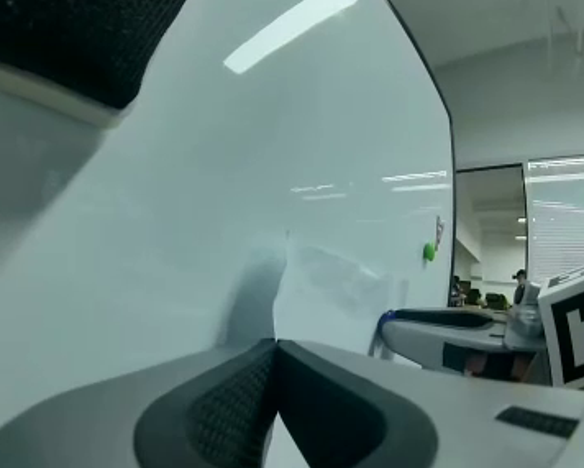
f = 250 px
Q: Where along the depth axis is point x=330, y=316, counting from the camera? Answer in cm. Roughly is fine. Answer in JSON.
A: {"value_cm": 17}
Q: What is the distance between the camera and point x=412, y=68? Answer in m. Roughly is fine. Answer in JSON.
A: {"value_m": 0.31}
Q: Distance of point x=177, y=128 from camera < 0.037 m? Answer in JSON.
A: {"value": false}
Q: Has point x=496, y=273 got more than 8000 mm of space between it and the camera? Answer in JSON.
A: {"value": false}
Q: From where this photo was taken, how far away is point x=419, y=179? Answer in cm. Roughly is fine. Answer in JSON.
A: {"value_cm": 30}
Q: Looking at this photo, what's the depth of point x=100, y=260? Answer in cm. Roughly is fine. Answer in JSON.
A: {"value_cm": 7}
